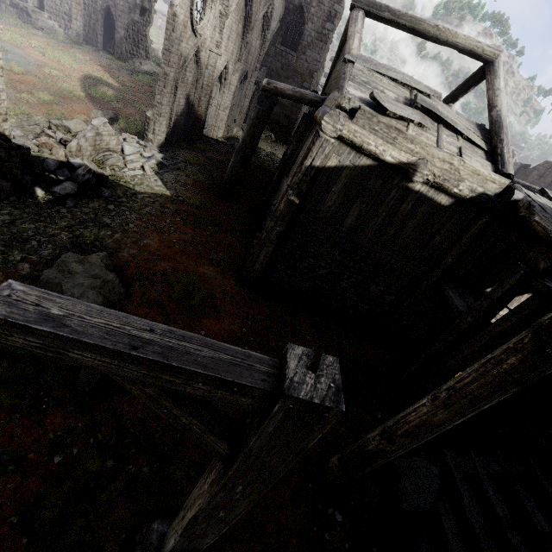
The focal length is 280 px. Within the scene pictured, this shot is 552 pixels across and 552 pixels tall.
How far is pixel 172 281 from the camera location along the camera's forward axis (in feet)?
24.5

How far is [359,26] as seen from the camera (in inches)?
330

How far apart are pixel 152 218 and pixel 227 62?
43.2 ft

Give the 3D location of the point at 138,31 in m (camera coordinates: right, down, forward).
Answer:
(-14.40, -25.60, 28.89)

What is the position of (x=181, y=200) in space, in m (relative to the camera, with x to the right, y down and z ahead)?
(-3.69, -2.95, 10.78)

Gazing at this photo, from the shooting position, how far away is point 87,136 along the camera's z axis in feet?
31.9

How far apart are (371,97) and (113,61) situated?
29850mm

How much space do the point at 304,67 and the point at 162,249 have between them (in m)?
23.9

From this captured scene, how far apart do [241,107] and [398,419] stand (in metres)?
24.3

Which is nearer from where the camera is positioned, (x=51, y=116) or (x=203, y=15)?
(x=203, y=15)

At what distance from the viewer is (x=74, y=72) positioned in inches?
743

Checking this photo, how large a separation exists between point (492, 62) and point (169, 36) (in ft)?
39.6

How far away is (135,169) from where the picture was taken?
36.5ft

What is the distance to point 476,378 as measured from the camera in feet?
10.6

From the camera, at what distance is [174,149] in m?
14.2

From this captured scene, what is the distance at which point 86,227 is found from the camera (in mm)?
7887

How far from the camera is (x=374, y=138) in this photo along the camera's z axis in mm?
6727

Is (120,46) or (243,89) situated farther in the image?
(120,46)

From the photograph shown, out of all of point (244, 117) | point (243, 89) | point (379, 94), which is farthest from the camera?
point (244, 117)

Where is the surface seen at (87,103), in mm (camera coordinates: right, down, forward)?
(-11053, -10092, 16188)

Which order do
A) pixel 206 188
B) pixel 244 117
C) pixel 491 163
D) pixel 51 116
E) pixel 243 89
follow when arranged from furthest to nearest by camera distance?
1. pixel 244 117
2. pixel 243 89
3. pixel 51 116
4. pixel 206 188
5. pixel 491 163

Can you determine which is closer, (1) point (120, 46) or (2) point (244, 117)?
(2) point (244, 117)

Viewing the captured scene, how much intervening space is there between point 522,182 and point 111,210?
13.7 m
